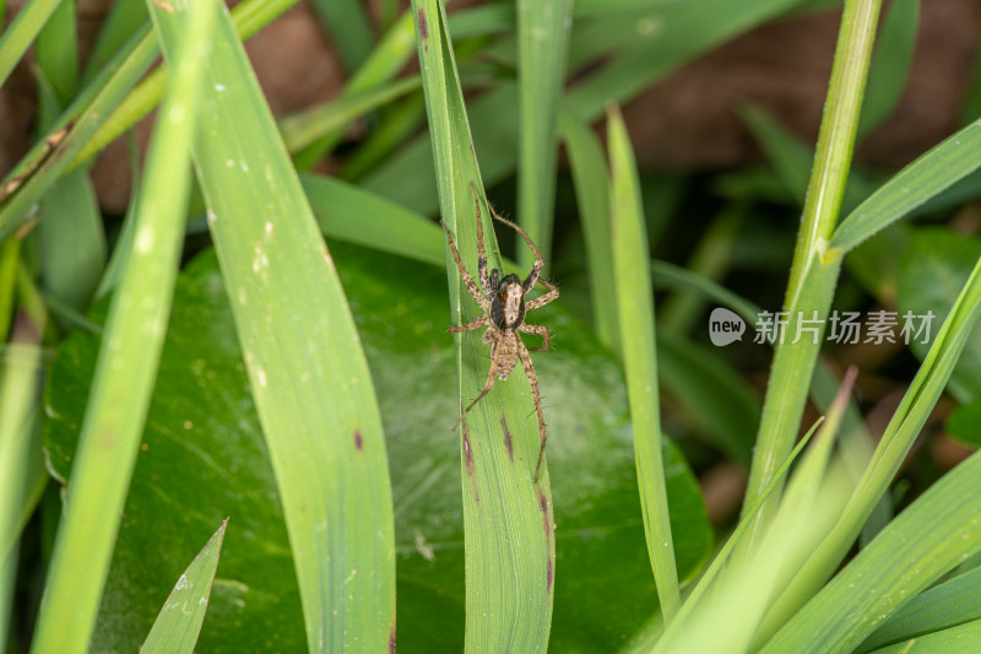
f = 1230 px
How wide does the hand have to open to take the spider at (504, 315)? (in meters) approximately 0.009 m
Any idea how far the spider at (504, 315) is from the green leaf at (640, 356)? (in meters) approximately 0.016 m
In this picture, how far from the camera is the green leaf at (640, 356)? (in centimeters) approximately 9.4 cm
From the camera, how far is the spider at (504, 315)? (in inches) approximately 4.1 in
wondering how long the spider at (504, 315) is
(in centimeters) approximately 2.6 cm
